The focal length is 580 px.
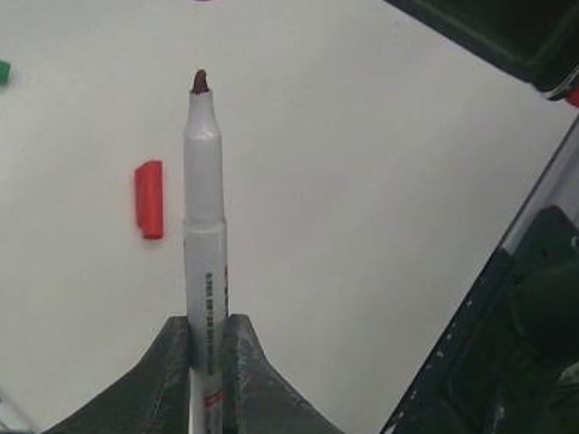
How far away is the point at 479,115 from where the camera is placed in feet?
1.565

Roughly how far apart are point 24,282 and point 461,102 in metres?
0.356

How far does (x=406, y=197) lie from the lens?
40.3 centimetres

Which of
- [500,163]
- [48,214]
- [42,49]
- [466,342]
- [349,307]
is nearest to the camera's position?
[48,214]

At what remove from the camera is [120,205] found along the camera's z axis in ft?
0.965

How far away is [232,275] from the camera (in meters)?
0.314

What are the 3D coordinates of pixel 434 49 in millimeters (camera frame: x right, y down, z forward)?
(115, -133, 477)

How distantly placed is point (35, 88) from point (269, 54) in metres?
0.155

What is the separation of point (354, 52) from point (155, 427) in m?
0.384

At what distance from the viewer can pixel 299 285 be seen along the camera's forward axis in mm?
333

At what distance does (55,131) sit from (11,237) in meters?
0.062

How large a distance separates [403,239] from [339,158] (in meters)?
0.068

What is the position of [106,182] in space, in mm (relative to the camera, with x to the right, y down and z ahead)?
(-95, -18, 295)

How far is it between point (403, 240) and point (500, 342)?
91 millimetres

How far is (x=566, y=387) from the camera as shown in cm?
40.5

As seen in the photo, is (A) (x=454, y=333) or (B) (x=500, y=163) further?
(B) (x=500, y=163)

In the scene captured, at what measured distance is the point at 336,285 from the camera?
0.347 m

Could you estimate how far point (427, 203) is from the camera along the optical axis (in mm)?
412

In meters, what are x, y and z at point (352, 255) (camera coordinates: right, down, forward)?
(0.038, 0.024, 0.361)

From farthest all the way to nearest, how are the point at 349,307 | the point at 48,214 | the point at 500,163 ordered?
the point at 500,163
the point at 349,307
the point at 48,214

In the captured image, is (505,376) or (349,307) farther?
(505,376)

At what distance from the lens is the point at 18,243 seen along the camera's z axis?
26.2 centimetres

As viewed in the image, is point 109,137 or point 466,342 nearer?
point 109,137
